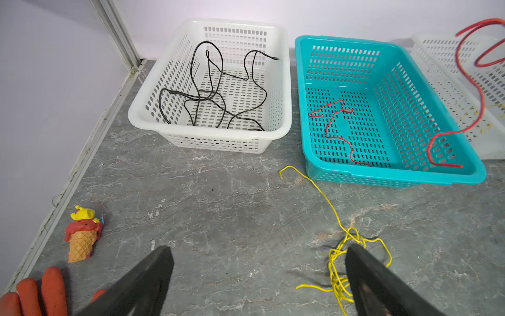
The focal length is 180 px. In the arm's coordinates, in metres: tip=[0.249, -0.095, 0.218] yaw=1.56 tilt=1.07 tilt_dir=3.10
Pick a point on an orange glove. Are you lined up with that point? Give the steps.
Orange glove: at (53, 285)
Spot straight below the gripper: (245, 277)
Gap right in the image ~ -0.261 m
Gap up in the image ~ -0.007 m
Image right, in the arm's axes = (cos(yaw), sin(yaw)) = (cos(1.56), sin(1.56)) = (0.011, 1.000)
Image up, in the arm's axes = (-sin(yaw), cos(yaw)) = (-1.000, 0.011)
Move = gap right * image right + gap up * image up = -0.261 * (0.011, 1.000) + (-0.007) * (-1.000, 0.011) = (0.004, -0.261) m
Target = tip + move = (0.249, -0.095) + (0.004, -0.261) = (0.253, -0.356) m
Distance to move = sqrt(0.004**2 + (-0.261)**2) = 0.261 m
Lined up (within 0.02 m)? 0.261 >= 0.02, so no
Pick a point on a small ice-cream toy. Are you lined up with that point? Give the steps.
Small ice-cream toy: at (83, 232)
Spot straight below the gripper: (245, 277)
Gap right in the image ~ -0.241 m
Gap up in the image ~ 0.053 m
Image right, in the arm's axes = (cos(yaw), sin(yaw)) = (cos(1.56), sin(1.56)) = (0.011, 1.000)
Image up, in the arm's axes = (-sin(yaw), cos(yaw)) = (-1.000, 0.011)
Move = gap right * image right + gap up * image up = -0.241 * (0.011, 1.000) + 0.053 * (-1.000, 0.011) = (-0.056, -0.240) m
Target = tip + move = (0.249, -0.095) + (-0.056, -0.240) = (0.193, -0.335) m
Distance to move = sqrt((-0.056)**2 + (-0.240)**2) = 0.246 m
Lined up (within 0.02 m)? 0.246 >= 0.02, so no
